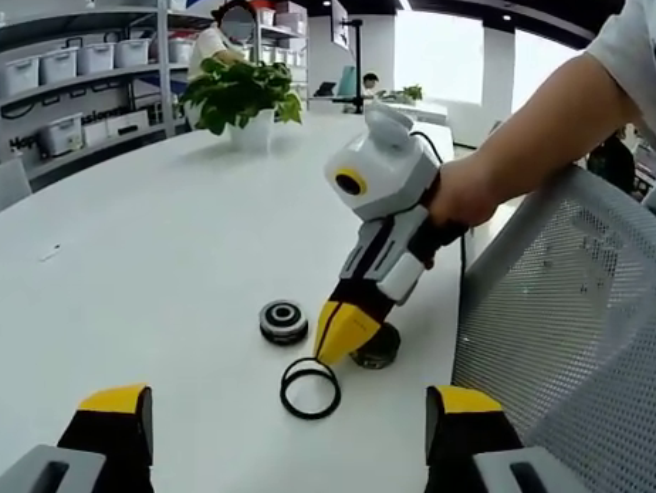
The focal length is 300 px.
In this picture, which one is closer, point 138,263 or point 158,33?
point 138,263

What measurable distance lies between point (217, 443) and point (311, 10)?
642.4cm

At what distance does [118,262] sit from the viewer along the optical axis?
0.340 m

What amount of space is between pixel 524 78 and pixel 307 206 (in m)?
5.800

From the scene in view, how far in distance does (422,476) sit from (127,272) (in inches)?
15.15

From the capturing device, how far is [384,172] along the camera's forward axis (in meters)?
0.208

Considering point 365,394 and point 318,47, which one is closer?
point 365,394

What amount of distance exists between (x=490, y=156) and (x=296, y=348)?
24.1 centimetres

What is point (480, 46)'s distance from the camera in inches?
157.80

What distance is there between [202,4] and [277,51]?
126.5cm

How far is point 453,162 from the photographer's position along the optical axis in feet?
0.795

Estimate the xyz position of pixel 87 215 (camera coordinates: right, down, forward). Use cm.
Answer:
(-49.0, -6.9, 47.1)

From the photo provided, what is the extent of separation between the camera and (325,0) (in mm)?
4255

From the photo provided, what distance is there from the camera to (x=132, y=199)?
1.758ft

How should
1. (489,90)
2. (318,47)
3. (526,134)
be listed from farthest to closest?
1. (318,47)
2. (489,90)
3. (526,134)

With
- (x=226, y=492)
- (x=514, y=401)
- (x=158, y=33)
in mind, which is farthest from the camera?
(x=158, y=33)

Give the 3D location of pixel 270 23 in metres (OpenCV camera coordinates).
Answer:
(-0.694, -2.975, 3.147)

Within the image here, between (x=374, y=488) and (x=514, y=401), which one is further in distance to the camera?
(x=514, y=401)

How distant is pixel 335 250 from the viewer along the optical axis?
0.388 meters

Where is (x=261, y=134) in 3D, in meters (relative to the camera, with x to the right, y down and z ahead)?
(-0.196, -0.343, 0.857)

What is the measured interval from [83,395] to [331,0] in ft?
7.615

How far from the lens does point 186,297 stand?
29.3 centimetres

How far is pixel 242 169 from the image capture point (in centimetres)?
69.5
